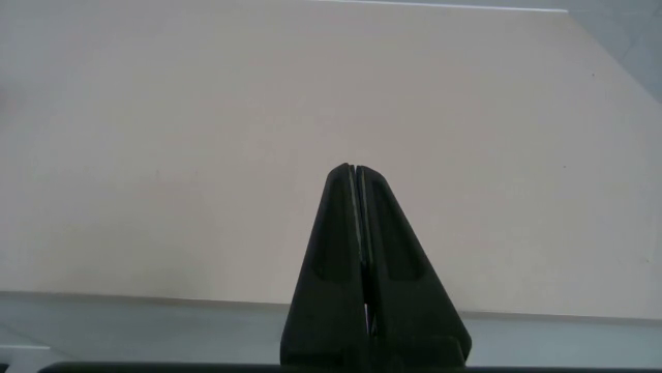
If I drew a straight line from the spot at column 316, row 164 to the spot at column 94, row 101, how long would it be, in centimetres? 28.6 centimeters
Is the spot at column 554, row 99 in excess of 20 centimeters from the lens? yes
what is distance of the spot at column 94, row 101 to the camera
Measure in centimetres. 40.5 centimeters
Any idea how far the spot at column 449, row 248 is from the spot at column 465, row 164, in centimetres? 10.8 centimeters
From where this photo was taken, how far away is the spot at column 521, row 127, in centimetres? 39.4 centimeters
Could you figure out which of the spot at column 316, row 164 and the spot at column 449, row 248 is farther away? the spot at column 316, row 164
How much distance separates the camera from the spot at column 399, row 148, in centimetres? 35.8 centimeters
